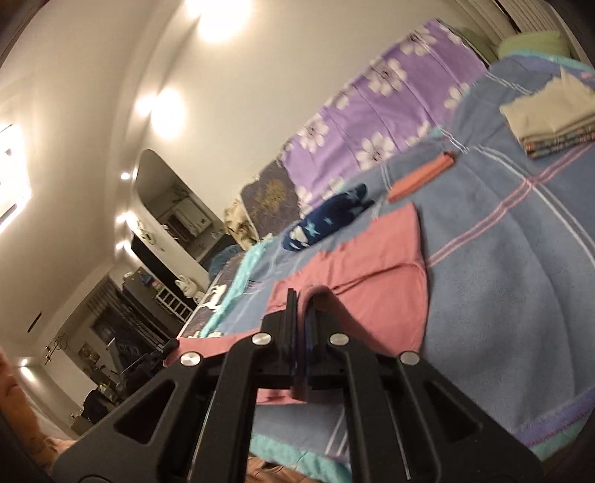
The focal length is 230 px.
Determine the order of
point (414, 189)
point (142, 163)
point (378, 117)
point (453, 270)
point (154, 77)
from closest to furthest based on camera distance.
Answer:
point (453, 270), point (414, 189), point (378, 117), point (154, 77), point (142, 163)

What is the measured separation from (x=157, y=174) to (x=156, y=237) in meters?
1.019

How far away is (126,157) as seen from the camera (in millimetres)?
1995

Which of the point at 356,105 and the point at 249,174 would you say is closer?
the point at 356,105

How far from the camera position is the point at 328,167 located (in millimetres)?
1312

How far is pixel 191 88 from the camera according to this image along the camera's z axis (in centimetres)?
145.9

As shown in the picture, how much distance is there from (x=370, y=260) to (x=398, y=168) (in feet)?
1.686

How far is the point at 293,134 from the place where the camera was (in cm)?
146.9

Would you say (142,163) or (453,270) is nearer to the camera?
(453,270)

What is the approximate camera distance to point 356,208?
27.47 inches

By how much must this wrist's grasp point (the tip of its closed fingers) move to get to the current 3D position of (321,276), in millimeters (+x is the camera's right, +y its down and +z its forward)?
(49, 59, 404)

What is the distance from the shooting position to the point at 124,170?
2.163 metres

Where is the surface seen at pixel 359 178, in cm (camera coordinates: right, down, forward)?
(26.3, -25.6, 96.9)

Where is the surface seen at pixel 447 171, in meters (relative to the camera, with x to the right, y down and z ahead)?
(0.322, -0.141, 0.408)

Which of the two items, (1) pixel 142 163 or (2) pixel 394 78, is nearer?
(2) pixel 394 78

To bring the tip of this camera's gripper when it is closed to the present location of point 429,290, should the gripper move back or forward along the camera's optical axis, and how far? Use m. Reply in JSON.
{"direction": "forward", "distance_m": 0.137}

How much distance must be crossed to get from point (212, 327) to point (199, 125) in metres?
1.627

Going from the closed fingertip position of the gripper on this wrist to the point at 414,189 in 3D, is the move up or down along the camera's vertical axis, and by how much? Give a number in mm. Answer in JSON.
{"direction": "up", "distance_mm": 145}

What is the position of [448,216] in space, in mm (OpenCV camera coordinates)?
(247, -34, 321)

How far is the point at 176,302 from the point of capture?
4.147m

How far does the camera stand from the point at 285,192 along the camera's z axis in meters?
1.562

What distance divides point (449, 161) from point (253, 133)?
57.77 inches

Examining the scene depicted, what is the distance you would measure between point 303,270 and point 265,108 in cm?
128.1

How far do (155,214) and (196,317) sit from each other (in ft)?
9.450

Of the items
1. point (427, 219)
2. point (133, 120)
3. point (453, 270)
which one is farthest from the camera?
point (133, 120)

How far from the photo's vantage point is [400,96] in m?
0.945

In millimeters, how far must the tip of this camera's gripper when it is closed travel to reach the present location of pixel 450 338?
188
